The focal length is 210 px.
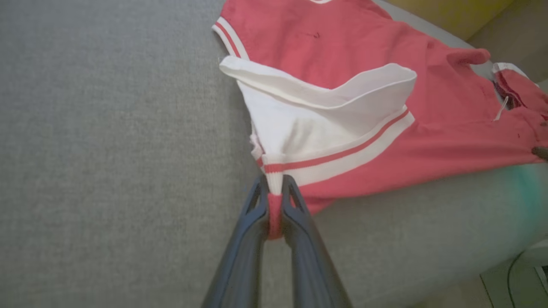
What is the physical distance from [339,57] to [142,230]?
216mm

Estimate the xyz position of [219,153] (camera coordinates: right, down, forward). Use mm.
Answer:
(-35, -6, 135)

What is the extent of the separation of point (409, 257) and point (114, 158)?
0.744ft

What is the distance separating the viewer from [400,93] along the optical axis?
135 mm

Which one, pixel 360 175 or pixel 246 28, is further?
pixel 246 28

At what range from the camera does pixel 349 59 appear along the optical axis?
0.683 ft

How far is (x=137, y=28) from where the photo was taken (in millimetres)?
149

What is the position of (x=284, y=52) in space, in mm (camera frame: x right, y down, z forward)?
(9, -98, 184)

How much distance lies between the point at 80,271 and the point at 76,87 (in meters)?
0.104

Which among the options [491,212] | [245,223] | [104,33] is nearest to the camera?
[245,223]

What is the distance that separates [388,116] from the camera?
15.5cm

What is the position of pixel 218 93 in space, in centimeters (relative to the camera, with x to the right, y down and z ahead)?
(-4.0, -5.1, 15.0)

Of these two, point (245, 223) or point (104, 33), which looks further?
point (104, 33)

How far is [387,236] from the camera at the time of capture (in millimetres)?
167

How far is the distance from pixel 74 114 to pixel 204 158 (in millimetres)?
76

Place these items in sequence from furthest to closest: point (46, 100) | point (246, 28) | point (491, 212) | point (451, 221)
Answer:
point (491, 212) → point (451, 221) → point (246, 28) → point (46, 100)

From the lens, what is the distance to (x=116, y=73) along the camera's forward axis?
0.130m

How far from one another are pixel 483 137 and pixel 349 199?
0.661 feet

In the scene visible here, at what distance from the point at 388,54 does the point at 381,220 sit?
18.6 cm

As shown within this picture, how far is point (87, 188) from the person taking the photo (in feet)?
0.345

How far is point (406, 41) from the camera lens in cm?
26.5

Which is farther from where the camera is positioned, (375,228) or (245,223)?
(375,228)

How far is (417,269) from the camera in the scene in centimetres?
17.6
